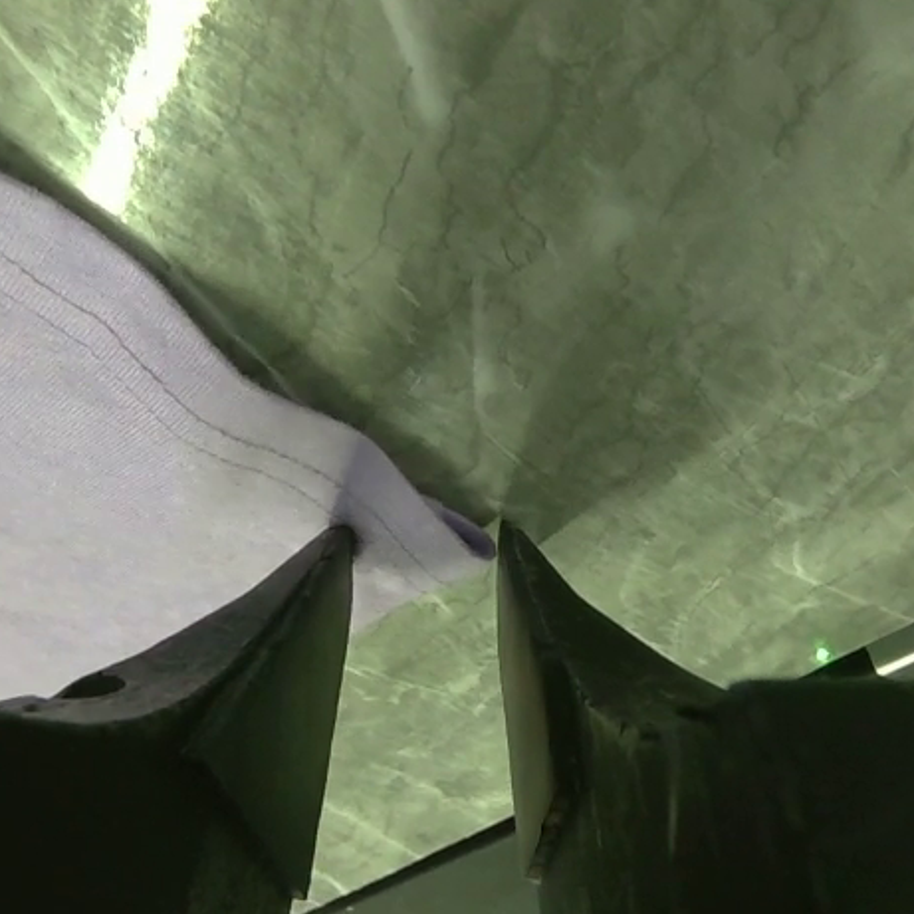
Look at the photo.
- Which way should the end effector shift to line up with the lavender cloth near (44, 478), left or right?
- It's left for the lavender cloth near (44, 478).
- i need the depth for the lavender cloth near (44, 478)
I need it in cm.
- The lavender cloth near (44, 478) sits about 14.1 cm away.
